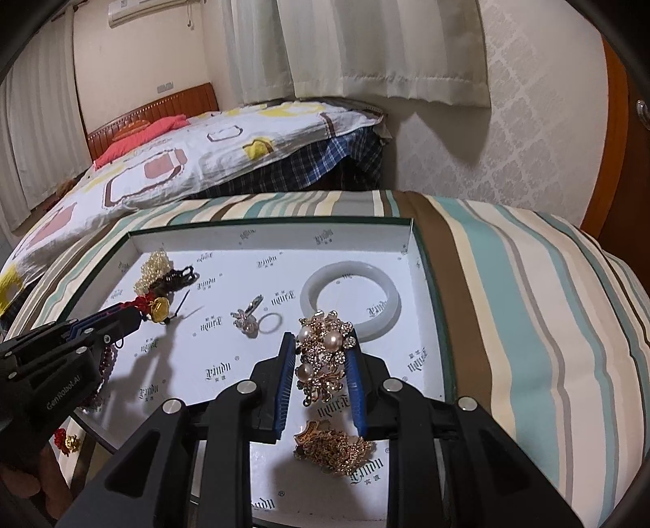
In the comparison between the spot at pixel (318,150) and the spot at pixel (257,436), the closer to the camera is the spot at pixel (257,436).
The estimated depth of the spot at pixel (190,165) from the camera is 55 centimetres.
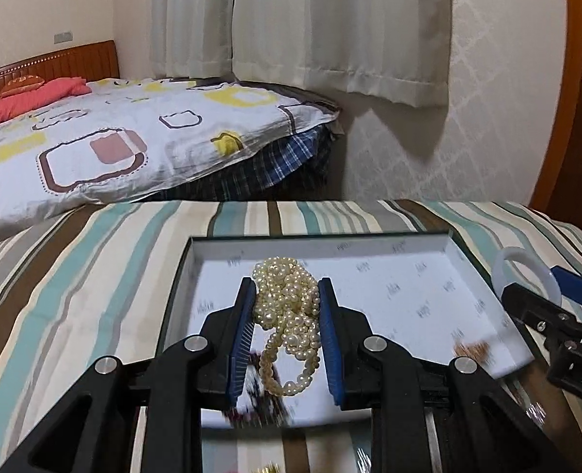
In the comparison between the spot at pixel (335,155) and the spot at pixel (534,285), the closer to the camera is the spot at pixel (534,285).
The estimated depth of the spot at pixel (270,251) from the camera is 34 centimetres.
